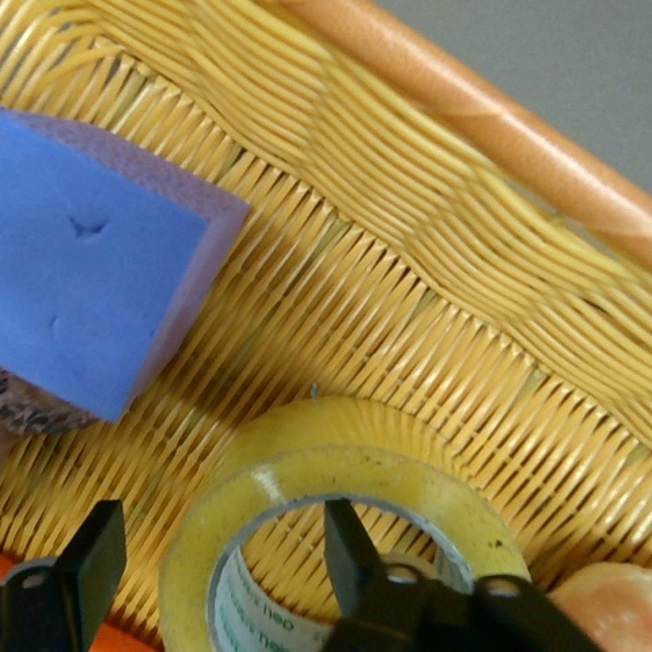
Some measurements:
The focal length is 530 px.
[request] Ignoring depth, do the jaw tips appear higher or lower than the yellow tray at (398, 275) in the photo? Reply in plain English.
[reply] The jaw tips are lower in the photo.
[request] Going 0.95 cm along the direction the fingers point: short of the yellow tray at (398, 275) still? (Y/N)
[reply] Y
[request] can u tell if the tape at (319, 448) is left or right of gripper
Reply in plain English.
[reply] To reach the tape at (319, 448), the hand has to go right.
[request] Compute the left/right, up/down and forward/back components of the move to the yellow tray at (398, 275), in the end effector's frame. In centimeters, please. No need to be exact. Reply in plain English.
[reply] The TCP reaches the yellow tray at (398, 275) after a tool-frame translation of 6 cm right, 8 cm up and 2 cm forward.
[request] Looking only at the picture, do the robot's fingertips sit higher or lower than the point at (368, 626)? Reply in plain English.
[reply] The robot's fingertips are higher in the picture.
